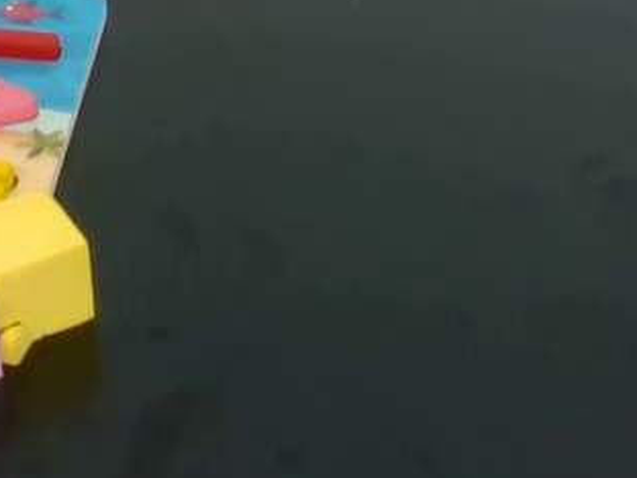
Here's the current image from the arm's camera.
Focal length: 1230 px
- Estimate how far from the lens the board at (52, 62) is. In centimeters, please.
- Approx. 47.9 cm
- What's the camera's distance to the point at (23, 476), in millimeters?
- Approx. 336 mm
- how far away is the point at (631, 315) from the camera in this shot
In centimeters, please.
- Approx. 40.4 cm
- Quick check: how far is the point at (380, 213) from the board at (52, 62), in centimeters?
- Approx. 14.7 cm
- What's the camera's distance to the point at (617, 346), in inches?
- Approx. 15.5 in
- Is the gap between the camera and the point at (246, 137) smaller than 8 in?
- No
